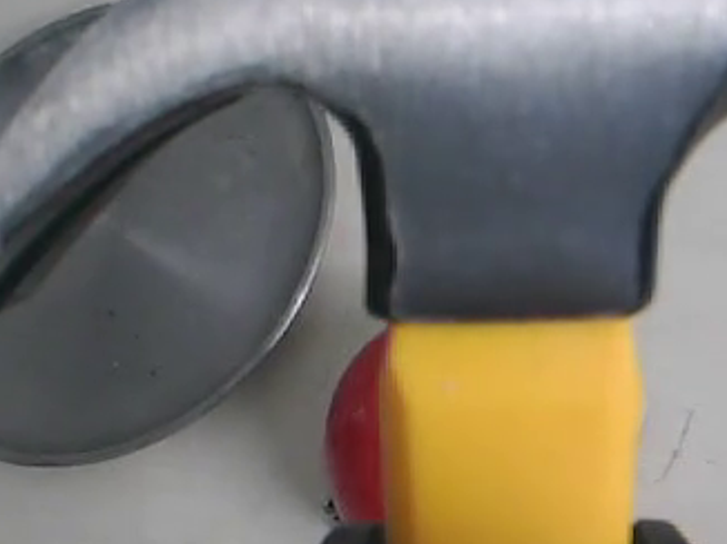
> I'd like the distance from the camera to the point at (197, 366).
Somewhere near 44.6 cm.
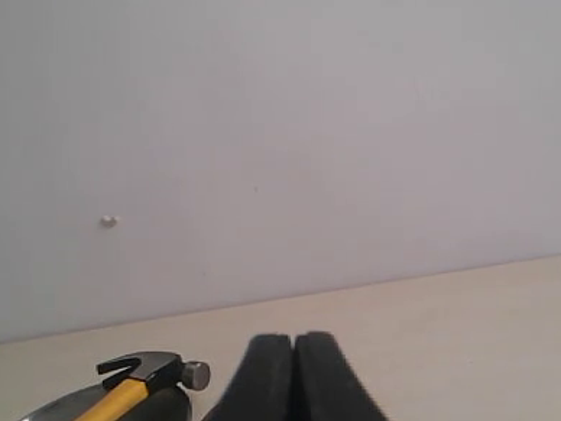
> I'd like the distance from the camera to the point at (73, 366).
Somewhere near 77.6 cm.
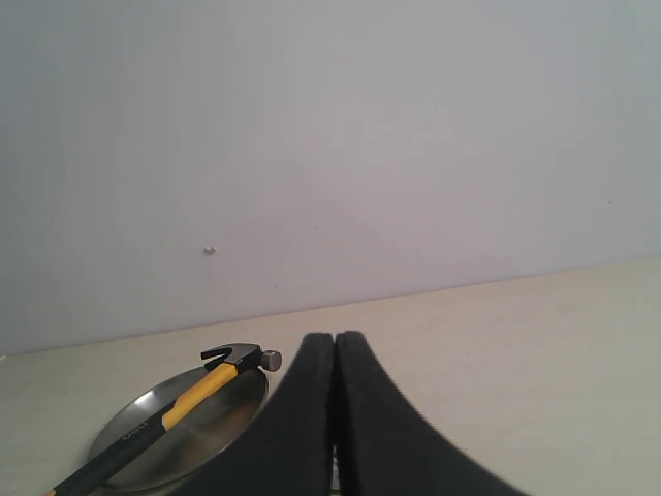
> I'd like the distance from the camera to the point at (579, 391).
Somewhere near 44.9 cm.
